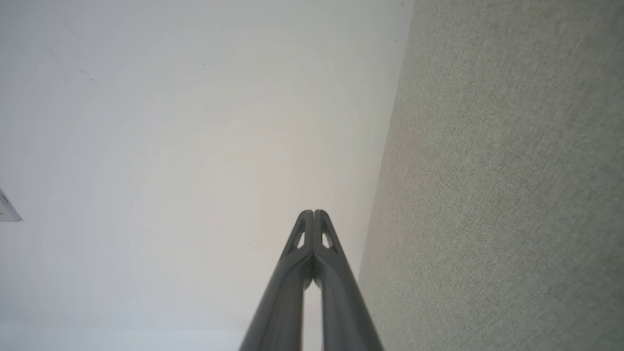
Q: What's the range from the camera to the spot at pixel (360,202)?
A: 28.0 inches
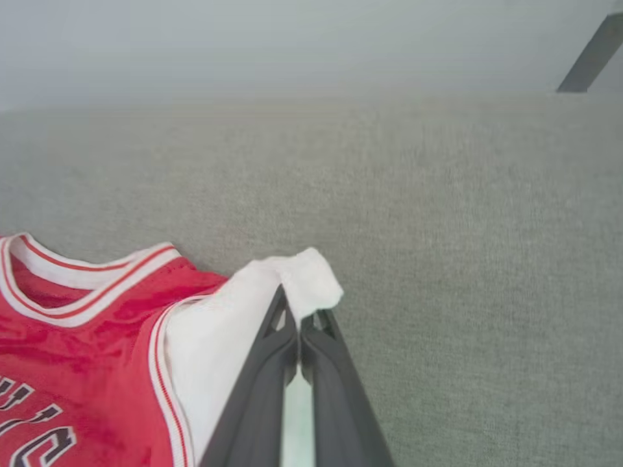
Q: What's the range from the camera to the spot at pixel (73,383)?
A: 7.5 inches
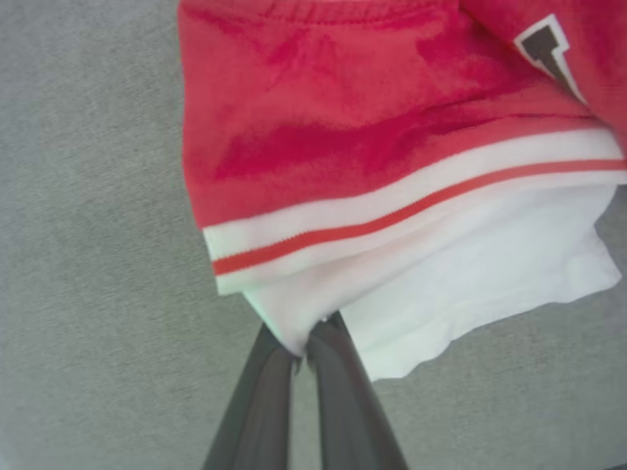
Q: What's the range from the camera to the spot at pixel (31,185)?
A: 6.4 inches
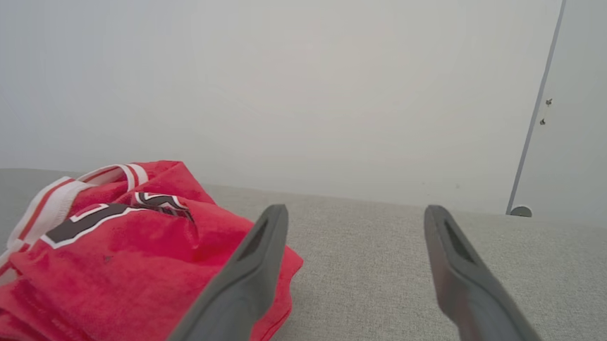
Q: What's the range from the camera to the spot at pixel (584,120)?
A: 22.3 inches
